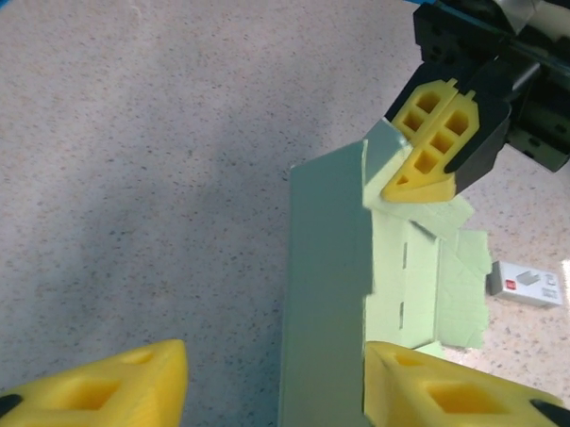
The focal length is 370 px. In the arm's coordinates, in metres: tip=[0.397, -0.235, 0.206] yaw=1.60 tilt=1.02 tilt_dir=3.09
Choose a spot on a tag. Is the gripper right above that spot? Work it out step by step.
Tag: at (528, 283)
Spot straight below the gripper: (239, 413)
Gap right in the image ≈ 0.250 m
Gap up in the image ≈ 0.108 m
Image right, in the arm's axes = (cos(yaw), sin(yaw)) = (cos(1.60), sin(1.60)) = (-0.029, 1.000)
Image up, in the arm's axes = (-sin(yaw), cos(yaw)) = (-1.000, -0.029)
Move = gap right * image right + gap up * image up = 0.250 * (-0.029, 1.000) + 0.108 * (-1.000, -0.029) = (-0.115, 0.247) m
New position = tip + move = (0.397, -0.235) + (-0.115, 0.247) = (0.282, 0.012) m
Length of the move = sqrt((-0.115)^2 + 0.247^2) = 0.272 m
Lined up (within 0.02 m)? 0.272 >= 0.02, so no
